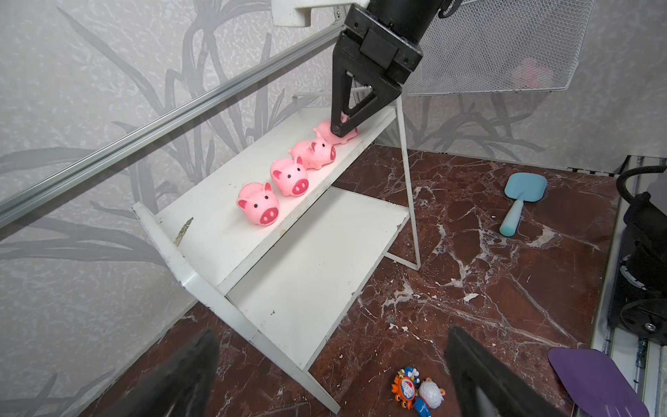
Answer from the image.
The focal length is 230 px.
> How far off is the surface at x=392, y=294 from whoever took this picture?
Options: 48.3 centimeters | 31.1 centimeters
48.3 centimeters
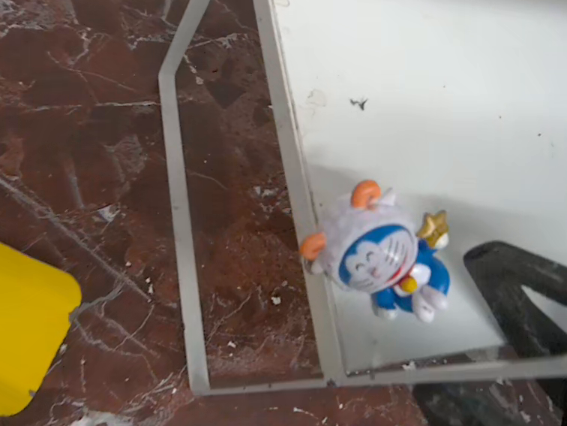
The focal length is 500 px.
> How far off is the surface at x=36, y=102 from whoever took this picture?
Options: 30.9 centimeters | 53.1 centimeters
30.9 centimeters
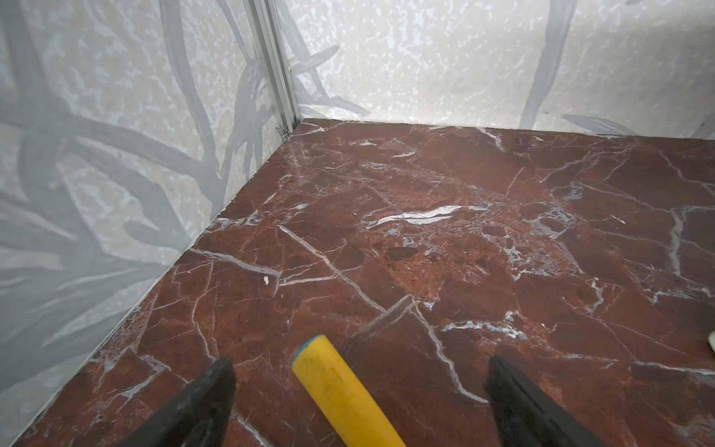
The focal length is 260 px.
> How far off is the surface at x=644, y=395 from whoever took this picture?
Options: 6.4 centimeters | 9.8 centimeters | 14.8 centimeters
14.8 centimeters
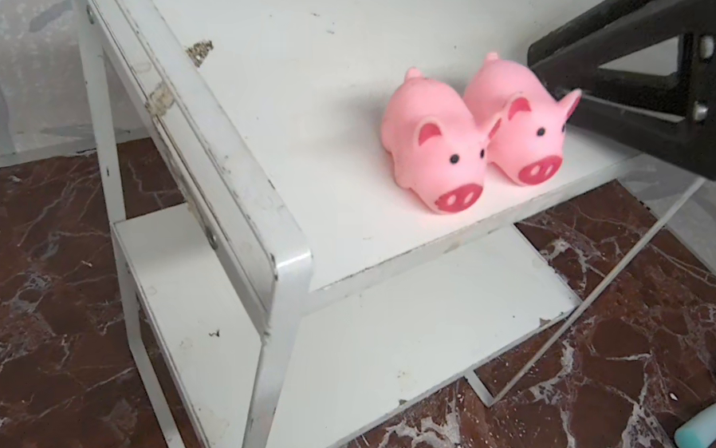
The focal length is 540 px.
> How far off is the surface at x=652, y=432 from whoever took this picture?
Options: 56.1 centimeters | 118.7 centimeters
56.1 centimeters
